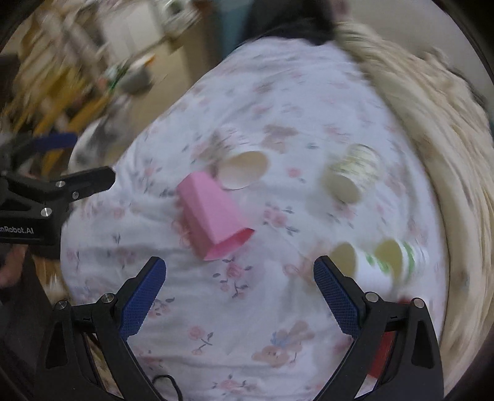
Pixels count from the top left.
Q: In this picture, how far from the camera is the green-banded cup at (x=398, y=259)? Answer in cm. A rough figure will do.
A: 16 centimetres
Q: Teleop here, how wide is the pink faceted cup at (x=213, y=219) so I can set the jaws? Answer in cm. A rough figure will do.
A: 6 centimetres
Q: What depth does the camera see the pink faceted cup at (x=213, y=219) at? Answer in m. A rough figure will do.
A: 0.19 metres
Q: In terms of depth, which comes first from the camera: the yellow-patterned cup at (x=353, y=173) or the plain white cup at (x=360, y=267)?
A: the plain white cup
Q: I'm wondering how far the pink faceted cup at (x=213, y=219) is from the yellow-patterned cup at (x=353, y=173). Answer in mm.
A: 188 millimetres
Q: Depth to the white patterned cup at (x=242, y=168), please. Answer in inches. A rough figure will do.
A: 10 inches
